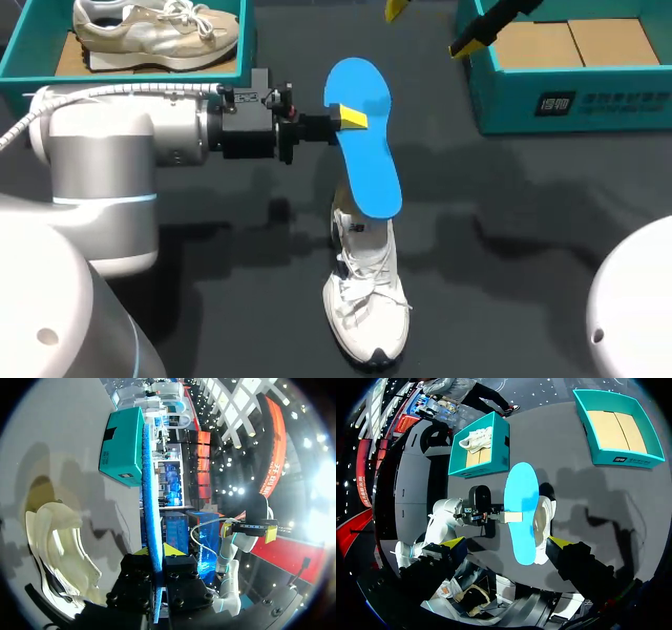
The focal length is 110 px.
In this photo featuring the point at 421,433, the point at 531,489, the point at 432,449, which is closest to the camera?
the point at 531,489

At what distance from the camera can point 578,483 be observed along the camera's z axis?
0.369 meters

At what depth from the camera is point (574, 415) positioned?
0.346 m

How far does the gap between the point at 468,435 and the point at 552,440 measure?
545 millimetres

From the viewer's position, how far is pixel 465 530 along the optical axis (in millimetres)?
743

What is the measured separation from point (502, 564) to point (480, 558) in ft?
0.615

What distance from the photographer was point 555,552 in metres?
0.087

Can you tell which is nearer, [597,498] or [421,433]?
[597,498]

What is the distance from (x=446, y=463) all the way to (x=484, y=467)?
2.508 m

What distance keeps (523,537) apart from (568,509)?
25.1 cm

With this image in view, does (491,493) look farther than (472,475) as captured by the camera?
No

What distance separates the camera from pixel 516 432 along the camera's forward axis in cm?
52.3

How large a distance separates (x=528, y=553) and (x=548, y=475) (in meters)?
0.324

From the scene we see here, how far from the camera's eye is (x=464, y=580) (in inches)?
40.45

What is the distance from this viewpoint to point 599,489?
0.319 metres

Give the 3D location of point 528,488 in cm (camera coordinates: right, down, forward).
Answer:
(5.0, -2.4, 25.2)

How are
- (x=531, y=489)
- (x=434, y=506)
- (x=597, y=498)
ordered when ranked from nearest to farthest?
1. (x=531, y=489)
2. (x=597, y=498)
3. (x=434, y=506)

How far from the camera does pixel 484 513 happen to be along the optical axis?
27.9 cm

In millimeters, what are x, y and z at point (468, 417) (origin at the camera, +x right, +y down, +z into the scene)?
(-983, -2114, 2190)

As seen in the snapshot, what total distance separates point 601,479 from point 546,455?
0.259 meters

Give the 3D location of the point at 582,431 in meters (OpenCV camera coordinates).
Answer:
(0.335, -0.301, 0.337)

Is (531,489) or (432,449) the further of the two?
(432,449)

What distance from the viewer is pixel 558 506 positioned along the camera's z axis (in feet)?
1.360
